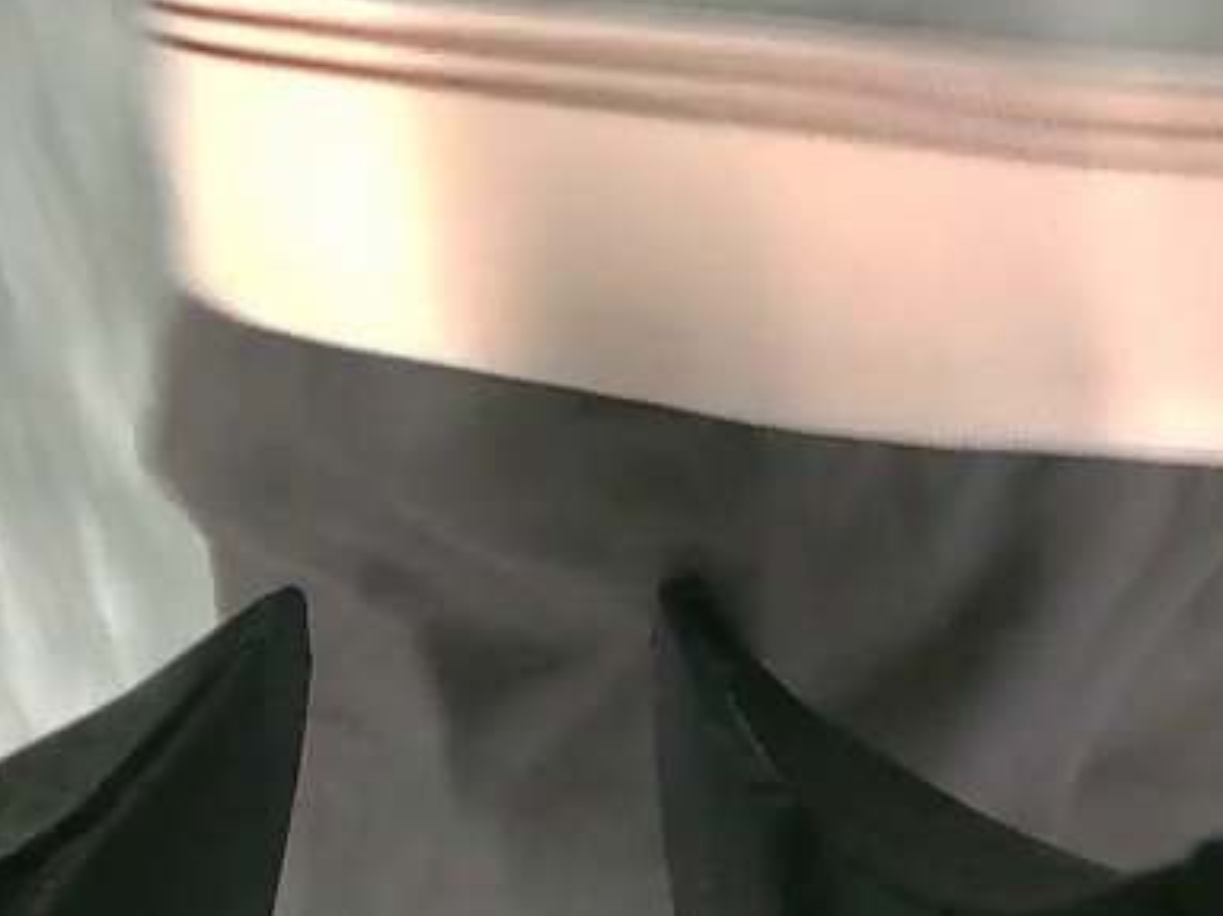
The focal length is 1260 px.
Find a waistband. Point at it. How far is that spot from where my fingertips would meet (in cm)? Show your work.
Where the fingertips would meet: pixel (474, 625), depth ≈ 14.9 cm
Waistband: pixel (752, 253), depth ≈ 13.6 cm
Forward = object depth − fingertip depth = 13.6 − 14.9 = -1.3 cm
Right of the fingertips ≈ 3.1 cm
Down from the fingertips ≈ -4.2 cm
Straight-line distance = √(forward² + right² + down²) = √((-1.3)² + 3.1² + (-4.2)²) = 5.4 cm
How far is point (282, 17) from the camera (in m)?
0.14
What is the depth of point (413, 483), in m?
0.16
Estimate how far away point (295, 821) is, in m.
0.19
